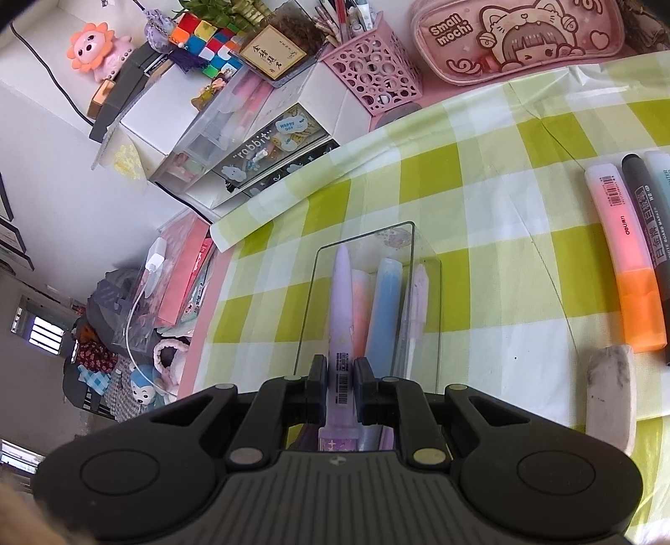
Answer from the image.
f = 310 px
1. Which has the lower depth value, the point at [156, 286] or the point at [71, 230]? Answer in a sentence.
Measured from the camera, the closer of the point at [156, 286] and the point at [71, 230] is the point at [156, 286].
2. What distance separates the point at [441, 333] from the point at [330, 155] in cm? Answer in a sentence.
In the real scene, the point at [441, 333] and the point at [330, 155] are separated by 18.4cm, point to point.
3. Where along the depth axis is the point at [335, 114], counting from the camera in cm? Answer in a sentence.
The point at [335, 114] sits 26.7cm from the camera.
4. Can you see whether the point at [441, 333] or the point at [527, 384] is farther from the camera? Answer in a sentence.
Between the point at [441, 333] and the point at [527, 384], the greater distance from the camera belongs to the point at [441, 333].
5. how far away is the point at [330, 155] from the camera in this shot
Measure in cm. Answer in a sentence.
The camera is separated from the point at [330, 155] by 26.3cm.
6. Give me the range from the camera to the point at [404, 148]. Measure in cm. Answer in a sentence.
Along the camera's viewing axis, the point at [404, 148] is 25.2cm out.
